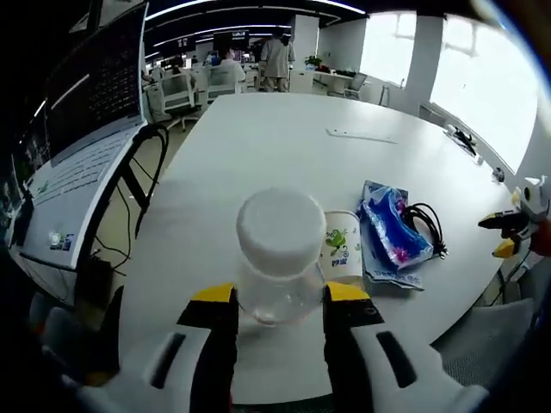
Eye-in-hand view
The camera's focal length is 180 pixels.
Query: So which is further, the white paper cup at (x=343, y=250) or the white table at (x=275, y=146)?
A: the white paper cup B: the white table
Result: B: the white table
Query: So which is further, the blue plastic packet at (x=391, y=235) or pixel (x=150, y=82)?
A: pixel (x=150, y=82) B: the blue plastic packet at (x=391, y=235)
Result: A: pixel (x=150, y=82)
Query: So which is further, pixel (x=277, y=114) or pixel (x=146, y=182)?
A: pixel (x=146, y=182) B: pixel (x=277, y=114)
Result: A: pixel (x=146, y=182)
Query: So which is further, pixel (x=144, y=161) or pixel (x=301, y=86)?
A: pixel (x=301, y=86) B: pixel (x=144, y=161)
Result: A: pixel (x=301, y=86)
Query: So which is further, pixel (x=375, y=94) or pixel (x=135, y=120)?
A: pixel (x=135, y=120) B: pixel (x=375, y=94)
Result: B: pixel (x=375, y=94)
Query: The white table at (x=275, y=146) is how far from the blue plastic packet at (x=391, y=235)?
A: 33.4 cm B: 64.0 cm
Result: A: 33.4 cm
